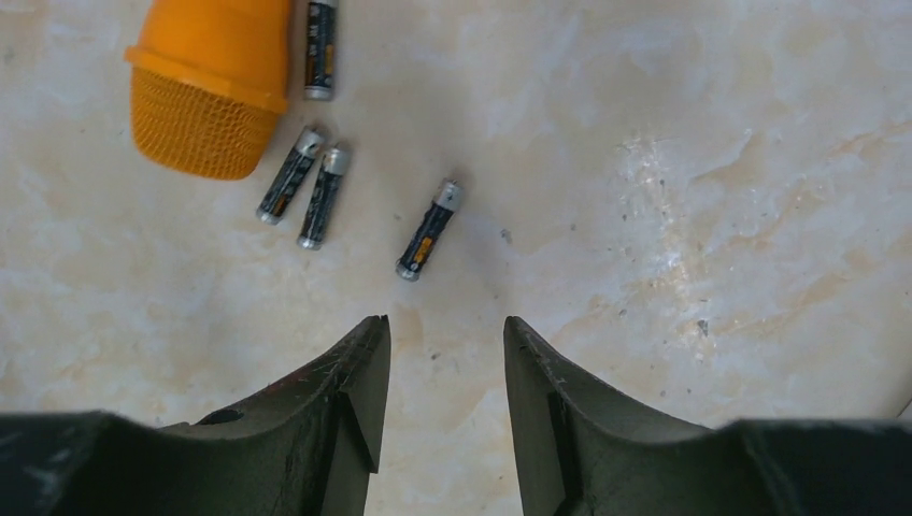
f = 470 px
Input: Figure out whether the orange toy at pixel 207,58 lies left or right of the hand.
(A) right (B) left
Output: B
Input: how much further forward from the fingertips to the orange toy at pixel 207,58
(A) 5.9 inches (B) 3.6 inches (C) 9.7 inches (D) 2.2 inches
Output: D
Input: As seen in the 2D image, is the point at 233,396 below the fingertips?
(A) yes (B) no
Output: A
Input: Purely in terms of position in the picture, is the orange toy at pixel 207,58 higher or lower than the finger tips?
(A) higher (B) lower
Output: A
